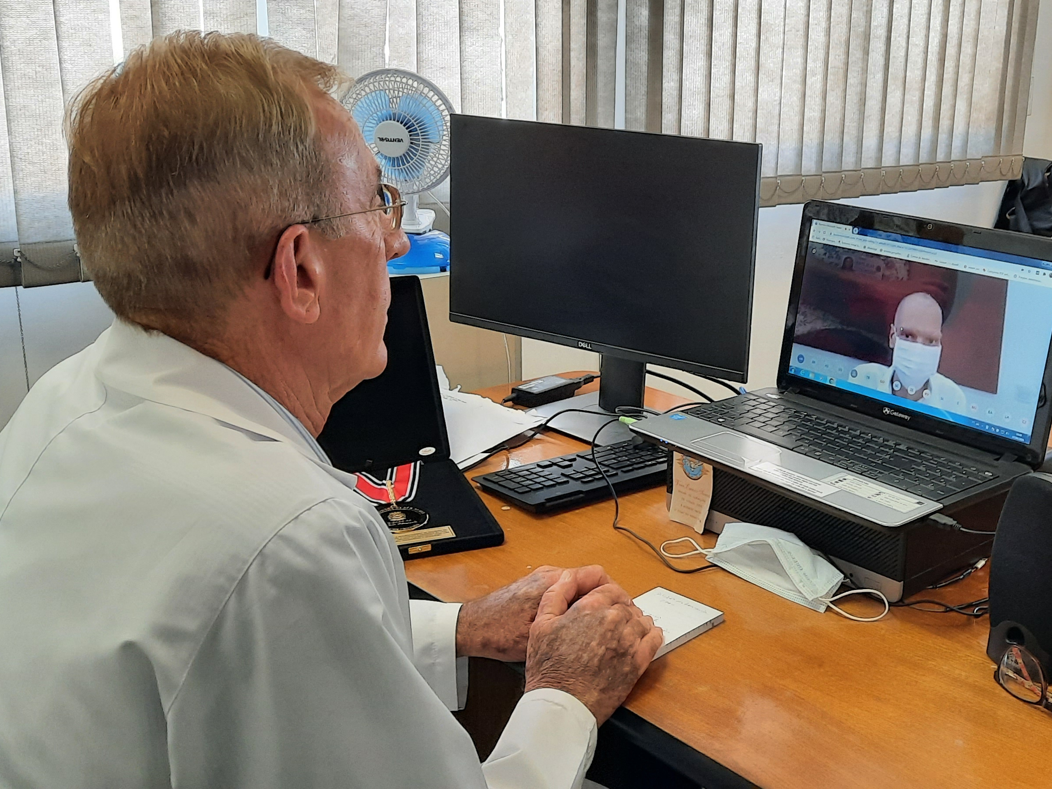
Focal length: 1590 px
1. Is it the dell monitor or the white face mask on desk that's closer to the camera?
The white face mask on desk.
2. What distance is the black presentation box from the camera at, in m?
1.87 metres.
3. In this picture, how far from the camera is the laptop, in m?
1.72 metres.
